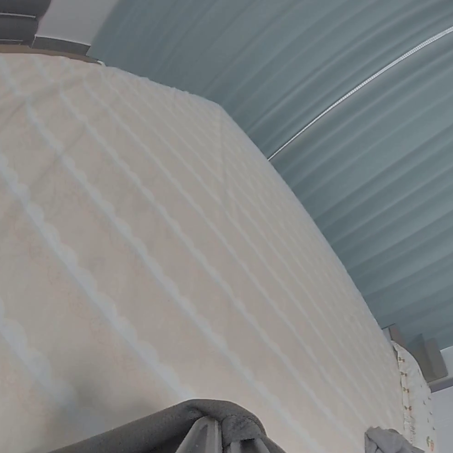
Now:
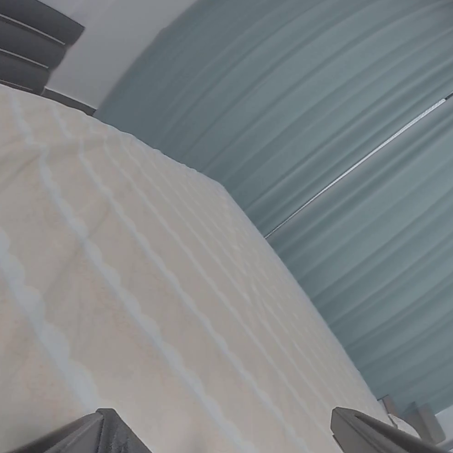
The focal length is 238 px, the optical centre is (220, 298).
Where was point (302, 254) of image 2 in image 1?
[311, 171]
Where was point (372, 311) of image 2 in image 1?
[381, 235]
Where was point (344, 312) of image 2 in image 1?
[348, 232]
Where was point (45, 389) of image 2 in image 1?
[26, 236]
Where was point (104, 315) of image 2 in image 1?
[71, 198]
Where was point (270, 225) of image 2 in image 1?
[279, 142]
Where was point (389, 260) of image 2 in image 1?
[400, 182]
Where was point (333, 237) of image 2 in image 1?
[341, 156]
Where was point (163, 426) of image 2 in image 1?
[105, 266]
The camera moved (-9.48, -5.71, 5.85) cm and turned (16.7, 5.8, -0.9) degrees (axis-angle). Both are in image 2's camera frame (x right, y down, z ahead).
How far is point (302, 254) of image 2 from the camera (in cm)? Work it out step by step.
Same point in image 1: (311, 171)
Lens distortion: too large to triangulate
Depth ≈ 124.5 cm
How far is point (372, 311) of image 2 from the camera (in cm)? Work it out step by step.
Same point in image 1: (381, 235)
Lens distortion: too large to triangulate
Depth ≈ 119.8 cm
